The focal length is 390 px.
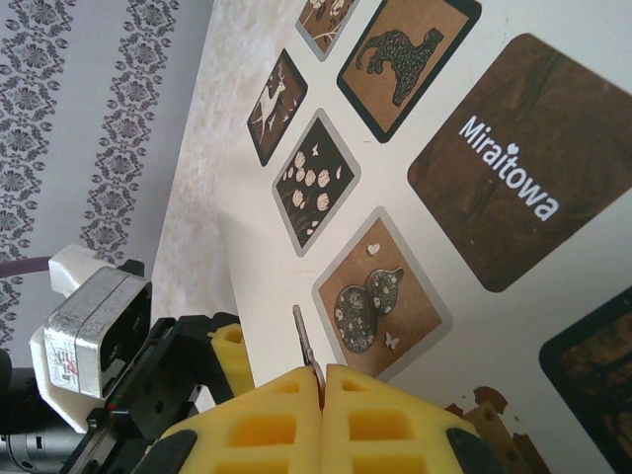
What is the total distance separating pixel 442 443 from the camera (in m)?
0.060

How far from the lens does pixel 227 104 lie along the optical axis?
0.457 m

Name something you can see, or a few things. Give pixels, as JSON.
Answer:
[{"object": "key", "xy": [306, 341]}]

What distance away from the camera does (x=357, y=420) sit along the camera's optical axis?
0.071 m

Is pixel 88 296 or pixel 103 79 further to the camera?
pixel 103 79

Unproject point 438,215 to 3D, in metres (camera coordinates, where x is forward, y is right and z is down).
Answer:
(0.085, 0.027, -0.006)

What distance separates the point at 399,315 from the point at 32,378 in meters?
0.230

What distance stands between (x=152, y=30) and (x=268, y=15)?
30.6 centimetres

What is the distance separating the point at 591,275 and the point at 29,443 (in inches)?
10.17

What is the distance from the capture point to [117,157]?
2.039ft

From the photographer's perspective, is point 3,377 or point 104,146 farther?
point 104,146

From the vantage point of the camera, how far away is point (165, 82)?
0.631 m

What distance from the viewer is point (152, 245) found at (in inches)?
26.79

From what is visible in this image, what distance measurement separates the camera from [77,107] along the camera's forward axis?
578 mm

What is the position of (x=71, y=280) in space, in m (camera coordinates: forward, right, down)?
(0.176, -0.112, 0.018)

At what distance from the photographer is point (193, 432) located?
6.4 cm

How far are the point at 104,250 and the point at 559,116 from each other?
699 mm

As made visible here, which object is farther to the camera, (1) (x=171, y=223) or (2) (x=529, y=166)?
(1) (x=171, y=223)
